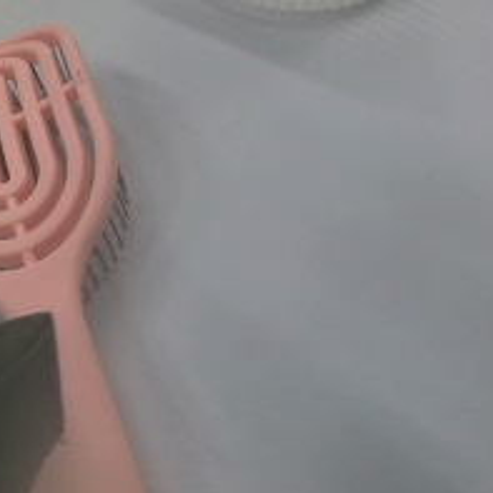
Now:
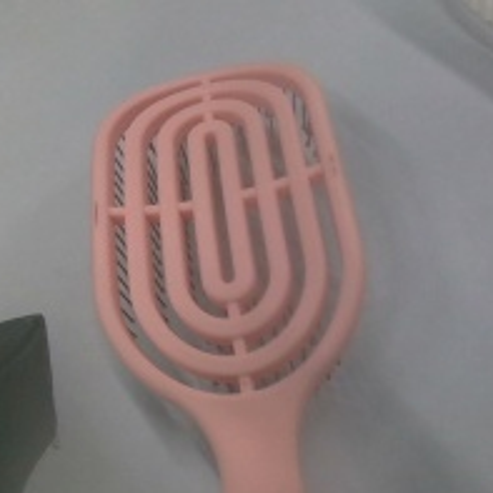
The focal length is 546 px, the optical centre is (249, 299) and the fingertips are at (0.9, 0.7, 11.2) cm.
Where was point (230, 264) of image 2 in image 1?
[5, 169]
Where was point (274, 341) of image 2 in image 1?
[48, 218]
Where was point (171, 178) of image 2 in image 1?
out of view
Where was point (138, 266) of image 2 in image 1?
out of view
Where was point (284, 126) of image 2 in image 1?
[45, 66]
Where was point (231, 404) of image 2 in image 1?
[17, 275]
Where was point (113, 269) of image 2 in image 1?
out of view
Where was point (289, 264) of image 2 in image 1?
[54, 162]
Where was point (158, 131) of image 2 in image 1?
out of view
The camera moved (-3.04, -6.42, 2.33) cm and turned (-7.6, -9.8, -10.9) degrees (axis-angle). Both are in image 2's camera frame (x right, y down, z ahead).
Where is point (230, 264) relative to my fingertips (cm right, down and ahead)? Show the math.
Match in image 1: (5, 169)
Lens distortion: small
Without the rotation = (5, 169) rotated by (7.6, 9.8, 10.9) degrees = (136, 64)
Parallax in y = 64 - 264 = -200 px
Pixels from centre = 64 - 299 = -235 px
Depth = (focal length * move down - pixels from centre * move ahead) / parallax = (546 * (-6.42) - (-235) * 2.33) / (-200) = (-3505.32 - (-547.55)) / (-200) = -2957.77 / (-200) = 14.8 cm
Right of the camera = (x - centre x) * depth / focal length = (230 - 249) * 14.8 / 546 = -0.5 cm
Down from the camera = (y - centre y) * depth / focal length = (264 - 299) * 14.8 / 546 = -0.9 cm
From the fingertips = (right, down, depth) - fingertips = (-0.5, -0.9, 14.8) - (0.9, 0.7, 11.2) = (-1.4, -1.6, 3.6) cm
Between the fingers? no
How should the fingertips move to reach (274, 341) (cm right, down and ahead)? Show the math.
Match in image 1: (48, 218)
Lens distortion: small
Without the rotation = (48, 218) rotated by (7.6, 9.8, 10.9) degrees = (169, 120)
Parallax in y = 120 - 341 = -221 px
Pixels from centre = 120 - 299 = -179 px
Depth = (focal length * move down - pixels from centre * move ahead) / parallax = (546 * (-6.42) - (-179) * 2.33) / (-221) = (-3505.32 - (-417.07)) / (-221) = -3088.25 / (-221) = 14.0 cm
Right of the camera = (x - centre x) * depth / focal length = (274 - 249) * 14.0 / 546 = 0.6 cm
Down from the camera = (y - centre y) * depth / focal length = (341 - 299) * 14.0 / 546 = 1.1 cm
From the fingertips = (right, down, depth) - fingertips = (0.6, 1.1, 14.0) - (0.9, 0.7, 11.2) = (-0.3, 0.4, 2.8) cm
Between the fingers? no
